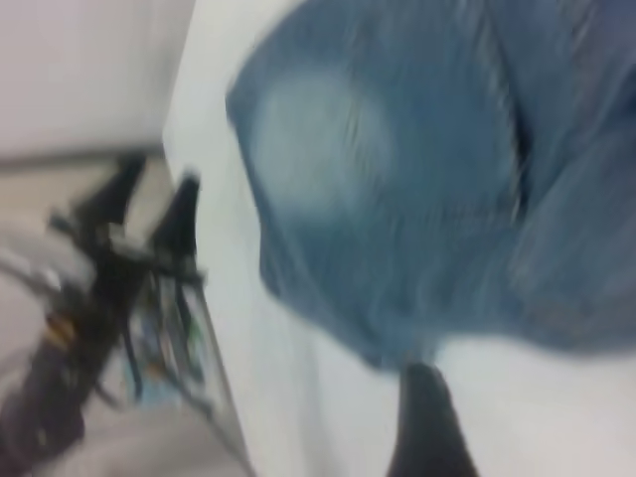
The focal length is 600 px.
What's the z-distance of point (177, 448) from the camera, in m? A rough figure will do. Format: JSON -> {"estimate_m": 2.89}
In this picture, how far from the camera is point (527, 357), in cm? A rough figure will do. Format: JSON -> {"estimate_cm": 30}
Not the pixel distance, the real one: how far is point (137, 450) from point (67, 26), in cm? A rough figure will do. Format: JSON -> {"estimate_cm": 248}
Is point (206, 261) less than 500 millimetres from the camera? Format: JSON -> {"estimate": false}
